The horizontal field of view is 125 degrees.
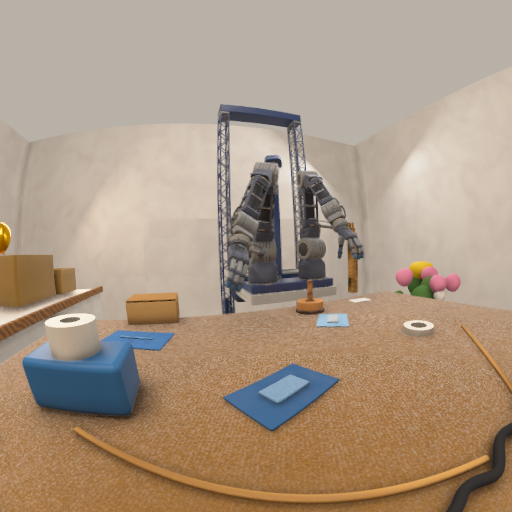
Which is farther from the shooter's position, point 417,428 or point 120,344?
point 120,344

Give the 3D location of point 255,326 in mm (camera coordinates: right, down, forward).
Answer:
(-2, 218, 704)

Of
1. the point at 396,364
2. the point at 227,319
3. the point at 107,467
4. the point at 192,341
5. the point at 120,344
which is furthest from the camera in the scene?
the point at 227,319

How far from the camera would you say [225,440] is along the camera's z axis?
0.740ft

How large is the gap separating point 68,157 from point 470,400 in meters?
3.920

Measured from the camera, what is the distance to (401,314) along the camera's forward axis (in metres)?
0.676

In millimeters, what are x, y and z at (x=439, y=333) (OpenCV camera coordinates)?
(481, 203, 460)

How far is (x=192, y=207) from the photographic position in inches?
112.03

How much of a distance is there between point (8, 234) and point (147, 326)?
156.9 centimetres

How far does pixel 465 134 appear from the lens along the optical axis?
1629 mm

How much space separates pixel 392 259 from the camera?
3.038 meters

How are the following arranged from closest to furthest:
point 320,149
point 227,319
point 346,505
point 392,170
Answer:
point 346,505 → point 227,319 → point 392,170 → point 320,149

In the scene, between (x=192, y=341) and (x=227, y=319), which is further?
(x=227, y=319)

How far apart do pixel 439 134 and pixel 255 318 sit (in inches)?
120.51

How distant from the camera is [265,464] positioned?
18.4 cm

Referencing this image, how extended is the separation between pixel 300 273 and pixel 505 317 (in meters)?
0.942

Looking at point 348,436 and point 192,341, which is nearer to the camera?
point 348,436

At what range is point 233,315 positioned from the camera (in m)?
0.842

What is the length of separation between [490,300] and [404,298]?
1.942 meters

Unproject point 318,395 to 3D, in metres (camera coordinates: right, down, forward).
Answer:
(0.097, 0.216, 0.311)

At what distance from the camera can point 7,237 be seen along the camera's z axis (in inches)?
40.23

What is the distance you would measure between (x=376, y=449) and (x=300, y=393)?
0.522 feet

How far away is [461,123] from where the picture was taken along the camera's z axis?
1.633m
